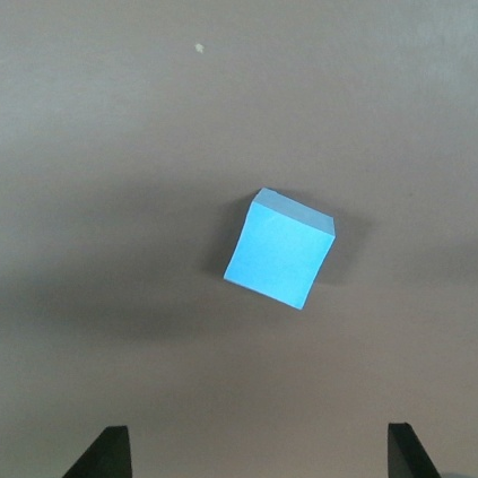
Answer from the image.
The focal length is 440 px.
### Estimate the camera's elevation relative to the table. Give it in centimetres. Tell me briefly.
The lens's height over the table is 35.1 centimeters.

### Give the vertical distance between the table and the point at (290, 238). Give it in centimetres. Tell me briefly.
Relative to the table, the height of the point at (290, 238) is 8.2 centimeters.

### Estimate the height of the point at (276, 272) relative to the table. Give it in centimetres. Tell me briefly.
Measured up from the table, the point at (276, 272) is at 8.2 centimeters.

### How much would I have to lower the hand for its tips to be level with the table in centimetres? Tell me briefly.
To bring its tips level with the table, the hand must descend 21.9 centimeters.

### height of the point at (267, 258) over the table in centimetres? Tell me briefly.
Relative to the table, the height of the point at (267, 258) is 8.2 centimeters.

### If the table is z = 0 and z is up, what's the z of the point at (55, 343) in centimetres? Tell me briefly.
The point at (55, 343) is 0.0 centimeters above the table.

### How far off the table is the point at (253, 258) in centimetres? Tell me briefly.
Relative to the table, the height of the point at (253, 258) is 8.2 centimeters.

